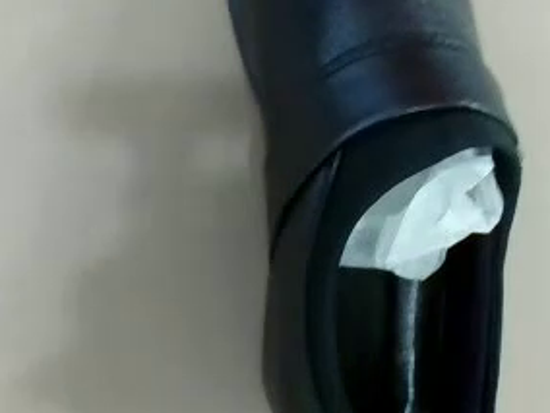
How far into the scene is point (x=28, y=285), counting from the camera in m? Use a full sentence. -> Relative to the camera, point (x=28, y=285) sits at a depth of 0.247 m.
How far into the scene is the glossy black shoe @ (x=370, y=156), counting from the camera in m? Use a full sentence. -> Relative to the camera, the glossy black shoe @ (x=370, y=156) sits at a depth of 0.180 m.
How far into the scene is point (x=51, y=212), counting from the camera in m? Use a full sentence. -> Relative to the camera, point (x=51, y=212) sits at a depth of 0.247 m.
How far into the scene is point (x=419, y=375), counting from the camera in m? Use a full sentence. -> Relative to the camera, point (x=419, y=375) sits at a depth of 0.214 m.
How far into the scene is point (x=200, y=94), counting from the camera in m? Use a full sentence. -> Relative to the camera, point (x=200, y=94) sits at a depth of 0.258 m.
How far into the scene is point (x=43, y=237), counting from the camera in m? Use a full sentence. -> Relative to the camera, point (x=43, y=237) sits at a depth of 0.247 m.
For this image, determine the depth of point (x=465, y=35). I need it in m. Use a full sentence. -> In this image, the depth of point (x=465, y=35) is roughly 0.202 m.
